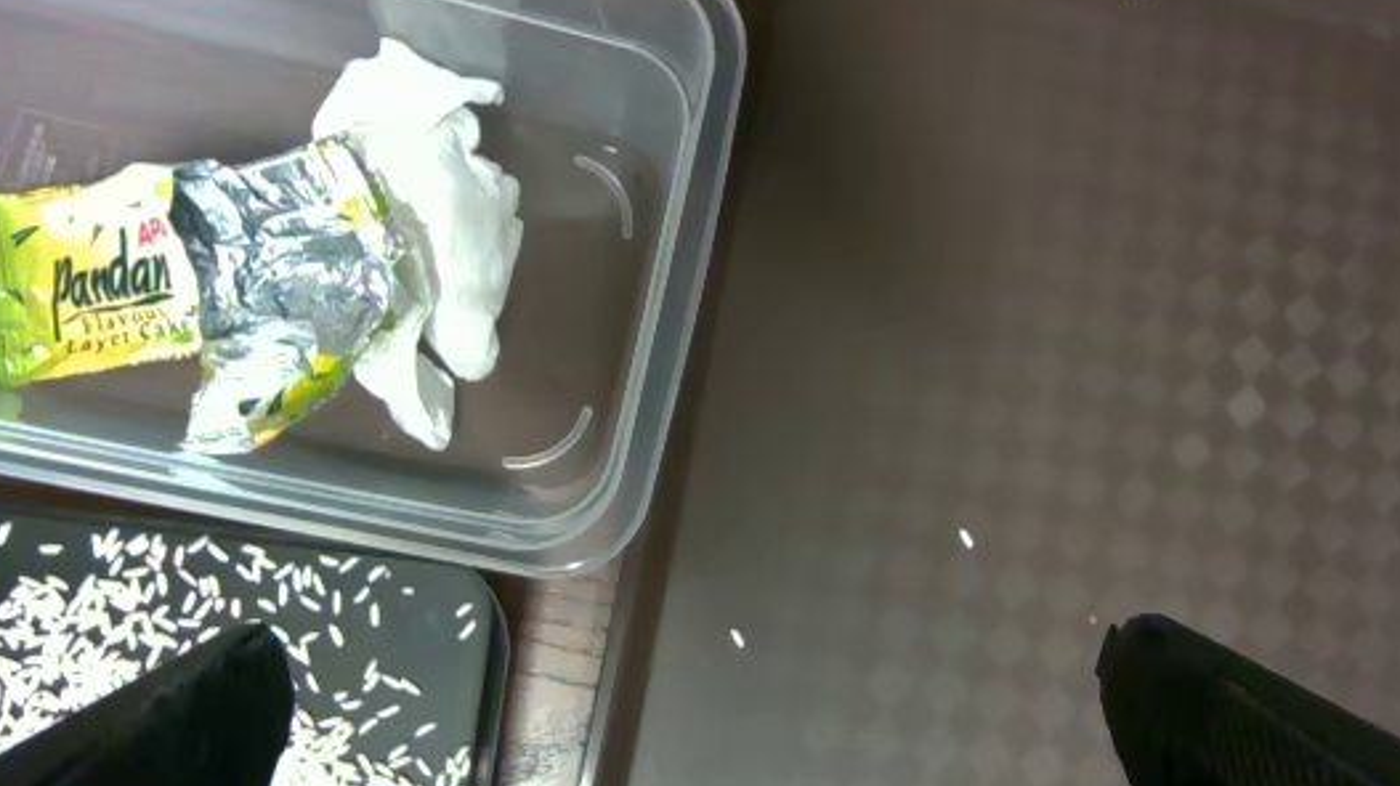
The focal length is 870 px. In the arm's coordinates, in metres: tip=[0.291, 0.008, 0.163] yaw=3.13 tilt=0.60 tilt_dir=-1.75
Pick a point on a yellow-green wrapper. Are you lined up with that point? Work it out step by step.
Yellow-green wrapper: pixel (134, 282)
Spot straight below the gripper: (632, 544)
Gap right in the picture ≈ -0.143 m
Gap up in the picture ≈ 0.072 m
Picture right, in the arm's axes = (cos(yaw), sin(yaw)) = (cos(3.13), sin(3.13)) = (-1.000, 0.012)
Picture up, in the arm's axes = (-sin(yaw), cos(yaw)) = (-0.012, -1.000)
Move = gap right × picture right + gap up × picture up = -0.143 × (-1.000, 0.012) + 0.072 × (-0.012, -1.000) = (0.142, -0.074) m
Goal = tip + move = (0.291, 0.008) + (0.142, -0.074) = (0.433, -0.066) m
Length of the move = √(0.142² + (-0.074)²) = 0.160 m
Lined up (within 0.02 m)? 0.160 ≥ 0.02, so no
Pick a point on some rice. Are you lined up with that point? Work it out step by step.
Rice: pixel (57, 651)
Spot straight below the gripper: (632, 544)
Gap right in the picture ≈ -0.163 m
Gap up in the picture ≈ -0.032 m
Picture right, in the arm's axes = (cos(yaw), sin(yaw)) = (cos(3.13), sin(3.13)) = (-1.000, 0.012)
Picture up, in the arm's axes = (-sin(yaw), cos(yaw)) = (-0.012, -1.000)
Move = gap right × picture right + gap up × picture up = -0.163 × (-1.000, 0.012) + (-0.032) × (-0.012, -1.000) = (0.163, 0.030) m
Goal = tip + move = (0.291, 0.008) + (0.163, 0.030) = (0.454, 0.038) m
Length of the move = √(0.163² + 0.030²) = 0.166 m
Lined up (within 0.02 m)? 0.166 ≥ 0.02, so no
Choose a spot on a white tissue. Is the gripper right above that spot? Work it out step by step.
White tissue: pixel (444, 200)
Spot straight below the gripper: (632, 544)
Gap right in the picture ≈ -0.053 m
Gap up in the picture ≈ 0.092 m
Picture right, in the arm's axes = (cos(yaw), sin(yaw)) = (cos(3.13), sin(3.13)) = (-1.000, 0.012)
Picture up, in the arm's axes = (-sin(yaw), cos(yaw)) = (-0.012, -1.000)
Move = gap right × picture right + gap up × picture up = -0.053 × (-1.000, 0.012) + 0.092 × (-0.012, -1.000) = (0.052, -0.093) m
Goal = tip + move = (0.291, 0.008) + (0.052, -0.093) = (0.343, -0.085) m
Length of the move = √(0.052² + (-0.093)²) = 0.107 m
Lined up (within 0.02 m)? 0.107 ≥ 0.02, so no
